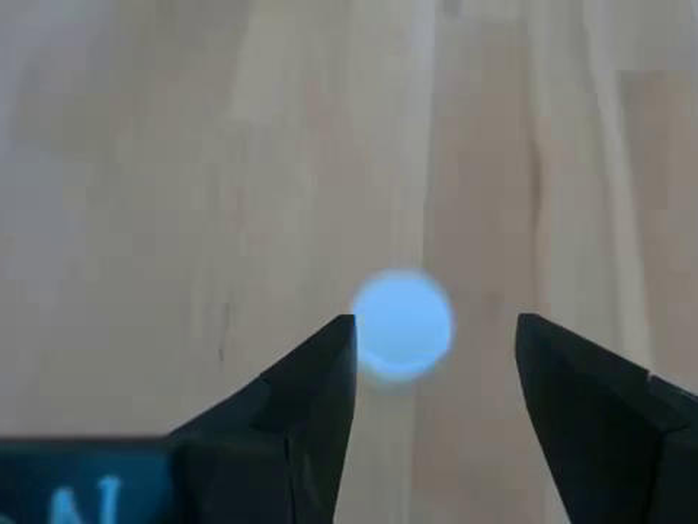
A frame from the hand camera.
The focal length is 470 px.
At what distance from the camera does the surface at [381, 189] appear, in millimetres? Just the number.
204
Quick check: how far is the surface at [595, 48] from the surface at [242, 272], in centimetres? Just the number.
21.3
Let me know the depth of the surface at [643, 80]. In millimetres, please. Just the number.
228
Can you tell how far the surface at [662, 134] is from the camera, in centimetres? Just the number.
21.5
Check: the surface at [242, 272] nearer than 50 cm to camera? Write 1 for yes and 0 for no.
1
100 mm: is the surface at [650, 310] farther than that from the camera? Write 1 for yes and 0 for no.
1
